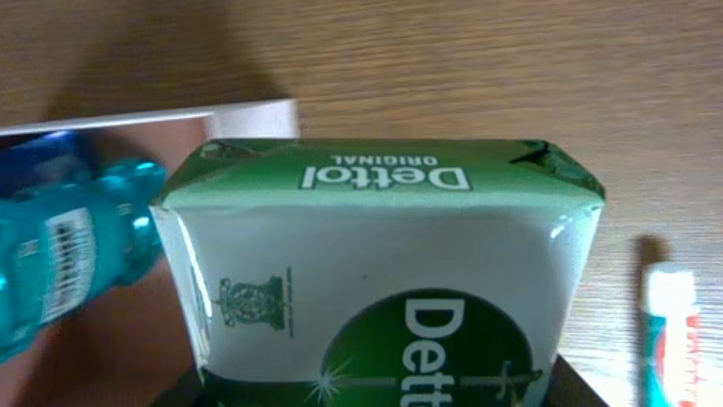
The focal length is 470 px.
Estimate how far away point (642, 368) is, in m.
0.273
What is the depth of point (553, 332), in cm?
6.2
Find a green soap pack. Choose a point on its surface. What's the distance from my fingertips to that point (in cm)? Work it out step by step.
Where the fingertips would meet: at (357, 357), depth ≈ 9.5 cm
Green soap pack: at (378, 258), depth ≈ 5.6 cm
Ahead = object depth - fingertip depth = 5.6 - 9.5 = -3.9 cm
Right of the fingertips ≈ 0.2 cm
Down from the fingertips ≈ -2.6 cm
Distance = sqrt(ahead^2 + right^2 + down^2) = sqrt((-3.9)^2 + 0.2^2 + (-2.6)^2) = 4.7 cm
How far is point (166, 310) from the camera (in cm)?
33.4
